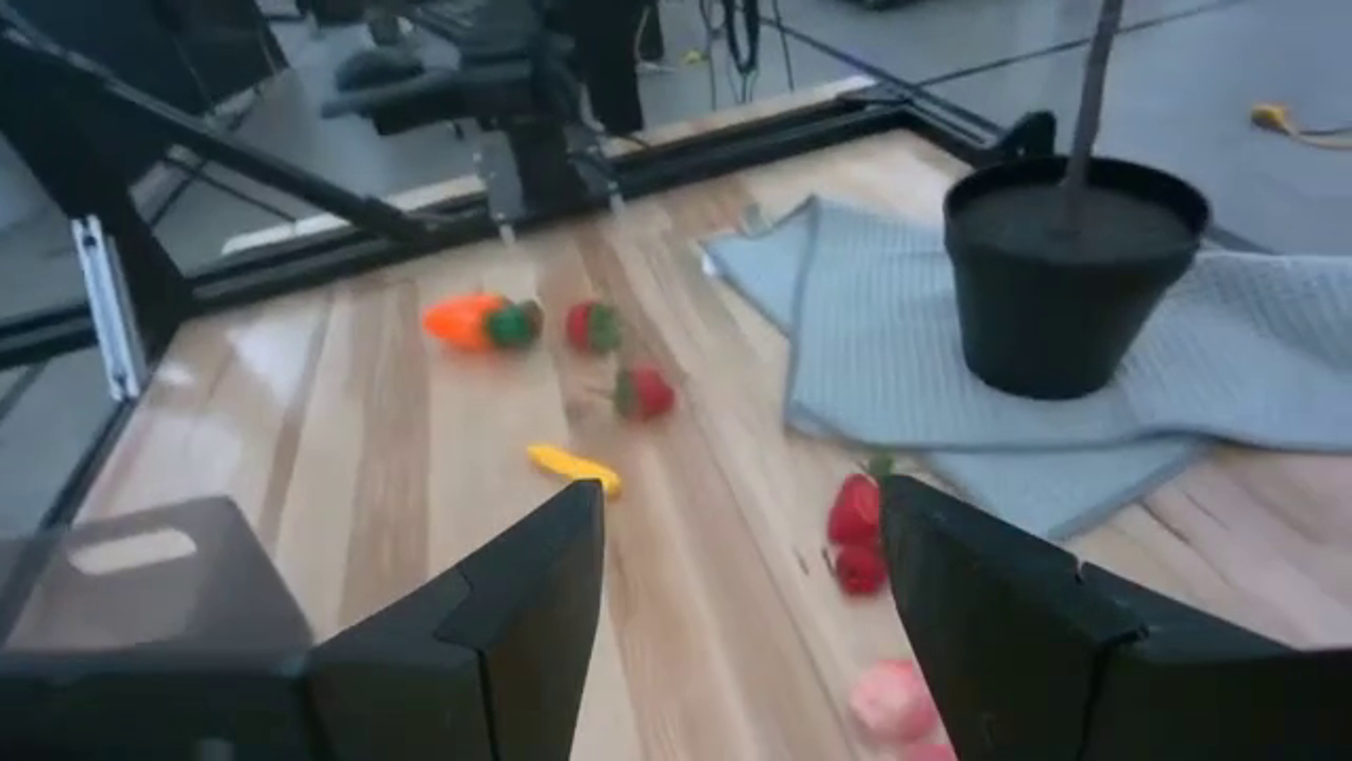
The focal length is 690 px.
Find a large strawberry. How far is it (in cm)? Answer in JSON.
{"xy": [594, 318], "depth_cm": 47.3}
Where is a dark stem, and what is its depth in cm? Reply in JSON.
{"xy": [1072, 170], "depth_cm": 33.6}
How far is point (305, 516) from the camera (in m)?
0.405
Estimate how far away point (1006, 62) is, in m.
3.263
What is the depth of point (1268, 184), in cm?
226.0
